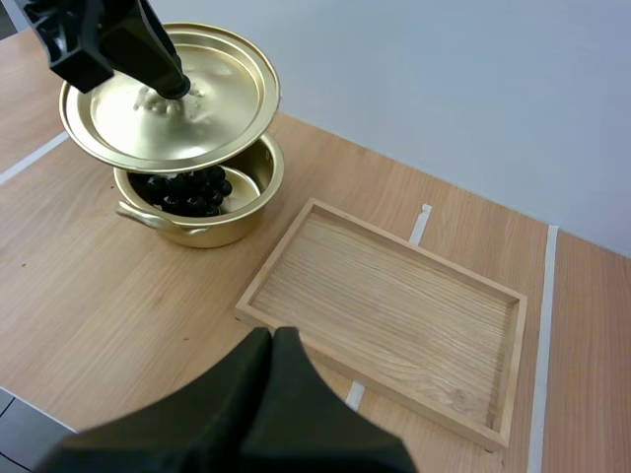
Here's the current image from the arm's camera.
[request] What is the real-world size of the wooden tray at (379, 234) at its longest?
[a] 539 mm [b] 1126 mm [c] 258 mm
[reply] [c]
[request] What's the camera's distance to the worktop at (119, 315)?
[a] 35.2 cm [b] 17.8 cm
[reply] [a]
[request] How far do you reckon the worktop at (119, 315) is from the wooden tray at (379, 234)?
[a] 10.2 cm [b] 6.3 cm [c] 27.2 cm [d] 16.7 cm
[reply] [c]
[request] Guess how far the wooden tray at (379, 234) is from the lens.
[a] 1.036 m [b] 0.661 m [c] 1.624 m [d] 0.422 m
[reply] [d]
